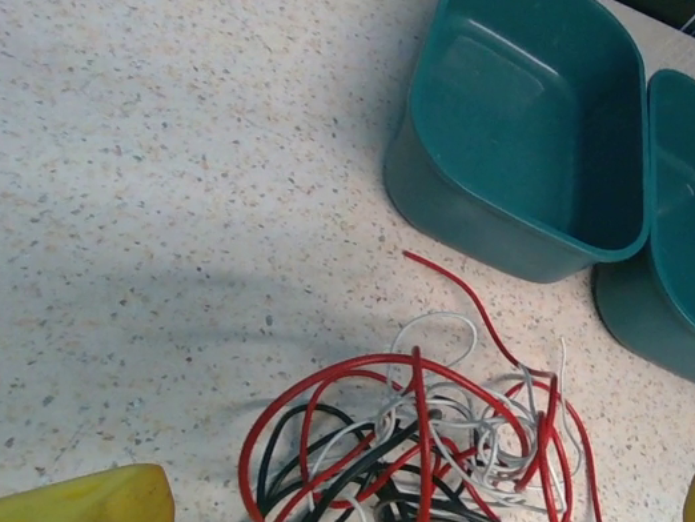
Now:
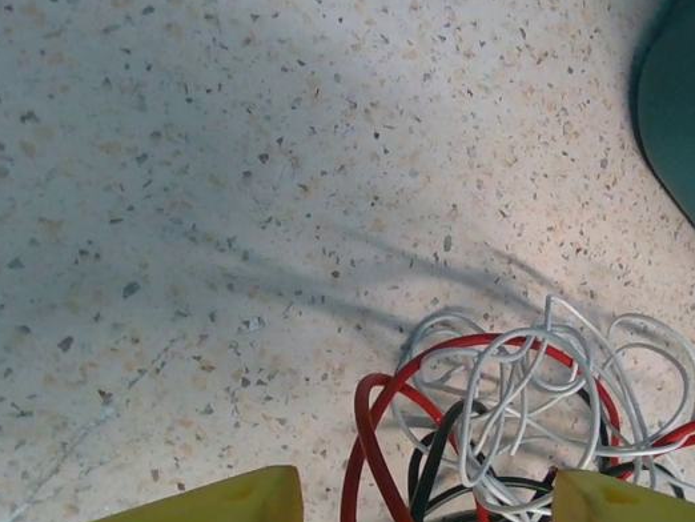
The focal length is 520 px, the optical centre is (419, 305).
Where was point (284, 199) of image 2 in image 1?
[142, 322]
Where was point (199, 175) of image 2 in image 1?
[82, 323]
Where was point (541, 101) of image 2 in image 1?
[317, 215]
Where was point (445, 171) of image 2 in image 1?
[255, 276]
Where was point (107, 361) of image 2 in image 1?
[38, 447]
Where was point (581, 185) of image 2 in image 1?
[367, 257]
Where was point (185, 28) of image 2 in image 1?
[59, 245]
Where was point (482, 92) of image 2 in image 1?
[270, 223]
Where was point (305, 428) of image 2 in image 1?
[188, 463]
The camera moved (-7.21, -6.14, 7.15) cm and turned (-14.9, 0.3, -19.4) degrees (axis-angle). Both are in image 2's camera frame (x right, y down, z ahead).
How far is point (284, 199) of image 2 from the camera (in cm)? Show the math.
Same point in image 1: (142, 322)
Lens distortion: small
Without the rotation = (142, 322) rotated by (14.9, -0.3, 19.4) degrees = (159, 87)
Parallax in x = 159 − 284 = -125 px
Pixels from centre = 159 − 419 = -260 px
Depth = (focal length × move right − pixels from centre × move ahead) / parallax = (520 × (-7.21) − (-260) × 7.15) / (-125) = (-3749.2 − (-1859)) / (-125) = -1890.2 / (-125) = 15.1 cm
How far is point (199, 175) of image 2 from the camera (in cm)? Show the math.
Same point in image 1: (82, 323)
Lens distortion: small
Without the rotation = (82, 323) rotated by (14.9, -0.3, 19.4) degrees = (97, 66)
Parallax in y = 66 − 175 = -109 px
Pixels from centre = 66 − 305 = -239 px
Depth = (focal length × move down − pixels from centre × move ahead) / parallax = (520 × (-6.14) − (-239) × 7.15) / (-109) = (-3192.8 − (-1708.85)) / (-109) = -1483.95 / (-109) = 13.6 cm
